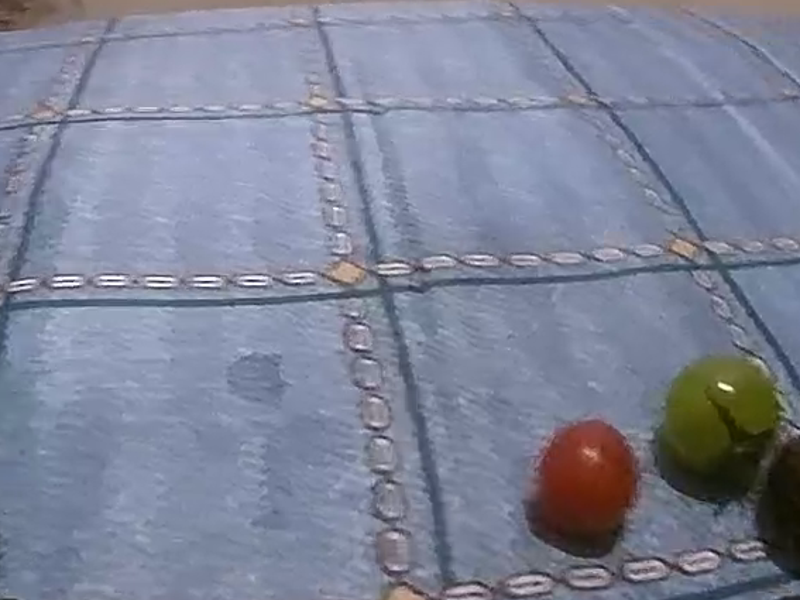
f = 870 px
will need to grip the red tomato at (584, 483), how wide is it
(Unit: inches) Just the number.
1.0
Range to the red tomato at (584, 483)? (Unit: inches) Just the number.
8.2
